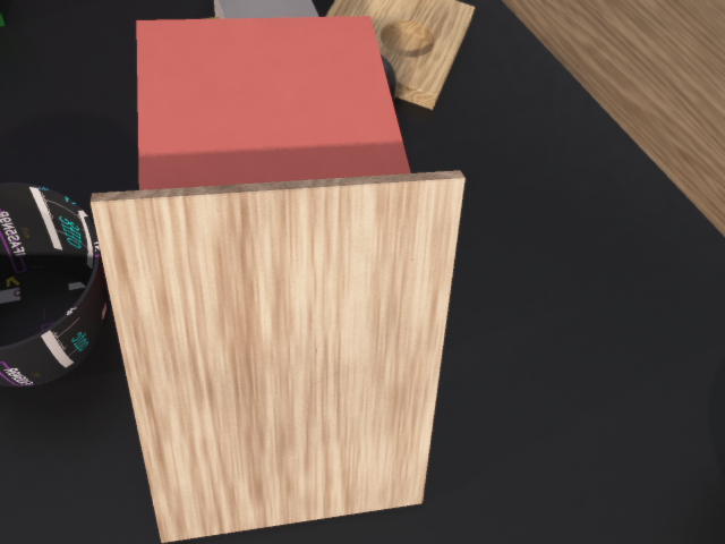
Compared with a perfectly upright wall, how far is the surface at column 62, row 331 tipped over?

approx. 1°

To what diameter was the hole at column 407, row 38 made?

approx. 36 millimeters

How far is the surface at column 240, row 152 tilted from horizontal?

approx. 0°

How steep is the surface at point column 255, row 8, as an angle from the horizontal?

approx. 0°

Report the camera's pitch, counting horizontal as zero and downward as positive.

approx. 58°

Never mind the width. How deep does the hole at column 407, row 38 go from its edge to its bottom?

approx. 11 millimeters

